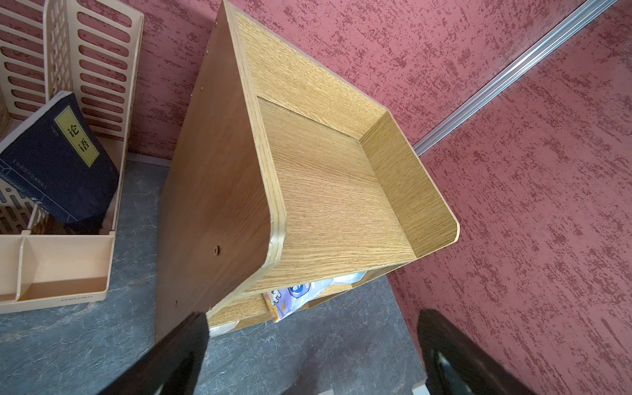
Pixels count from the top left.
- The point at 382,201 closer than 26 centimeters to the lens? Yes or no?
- No.
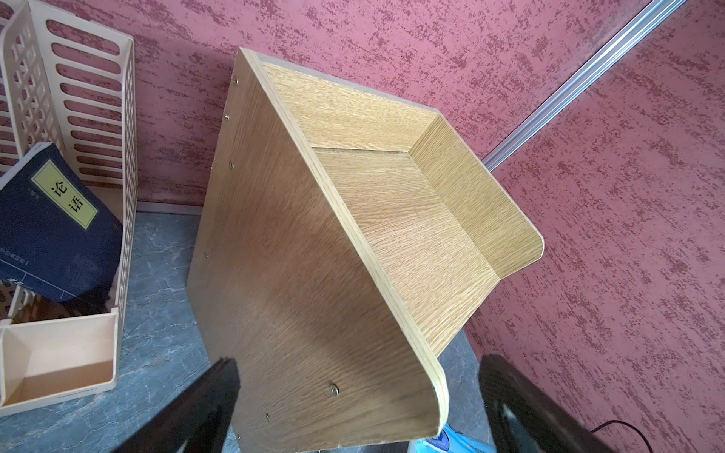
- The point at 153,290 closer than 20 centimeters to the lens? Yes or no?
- No.
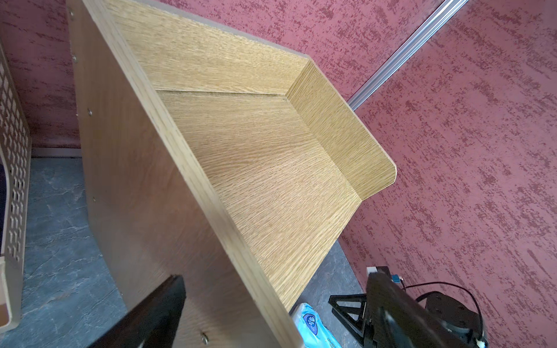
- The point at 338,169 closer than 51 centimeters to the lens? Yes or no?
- Yes.
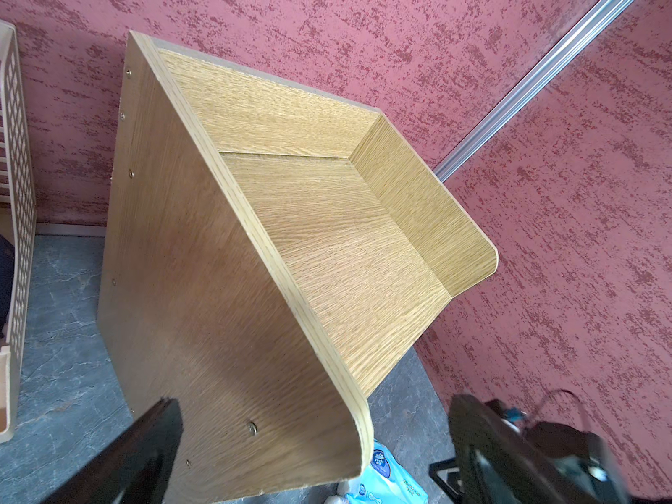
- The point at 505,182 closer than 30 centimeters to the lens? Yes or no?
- No.
